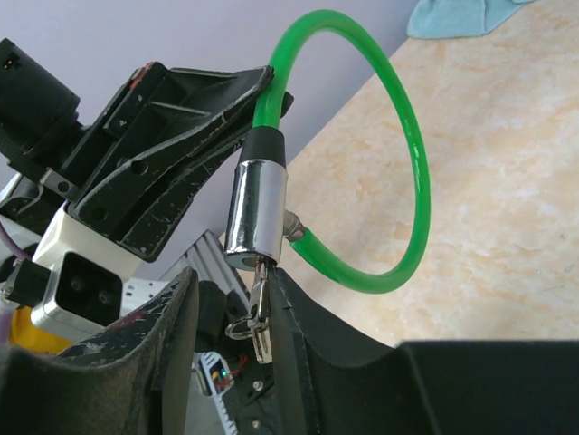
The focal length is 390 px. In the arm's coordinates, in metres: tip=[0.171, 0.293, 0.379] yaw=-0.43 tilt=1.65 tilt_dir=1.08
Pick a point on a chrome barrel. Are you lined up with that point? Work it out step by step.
Chrome barrel: pixel (259, 212)
Going straight down, the gripper lands at: (234, 274)
Error right in the picture ~ 0.019 m
Error up in the picture ~ 0.013 m
Picture right, in the arm's axes = (cos(yaw), sin(yaw)) = (cos(-0.43), sin(-0.43)) = (0.909, -0.417)
Picture up, in the arm's axes = (-sin(yaw), cos(yaw)) = (0.417, 0.909)
Move = error right * picture right + error up * picture up = 0.019 * (0.909, -0.417) + 0.013 * (0.417, 0.909) = (0.023, 0.004) m
Target = tip + move = (0.171, 0.293) + (0.023, 0.004) = (0.194, 0.297) m
Length of the move = sqrt(0.023**2 + 0.004**2) = 0.023 m
Lined up (within 0.02 m)? 0.023 >= 0.02, so no
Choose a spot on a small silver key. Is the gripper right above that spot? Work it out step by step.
Small silver key: pixel (260, 313)
Going straight down, the gripper lands at: (234, 274)
Error right in the picture ~ 0.007 m
Error up in the picture ~ -0.018 m
Picture right, in the arm's axes = (cos(yaw), sin(yaw)) = (cos(-0.43), sin(-0.43)) = (0.909, -0.417)
Picture up, in the arm's axes = (-sin(yaw), cos(yaw)) = (0.417, 0.909)
Move = error right * picture right + error up * picture up = 0.007 * (0.909, -0.417) + (-0.018) * (0.417, 0.909) = (-0.001, -0.019) m
Target = tip + move = (0.171, 0.293) + (-0.001, -0.019) = (0.170, 0.274) m
Length of the move = sqrt((-0.001)**2 + (-0.019)**2) = 0.019 m
Lined up (within 0.02 m)? 0.019 < 0.02, so yes
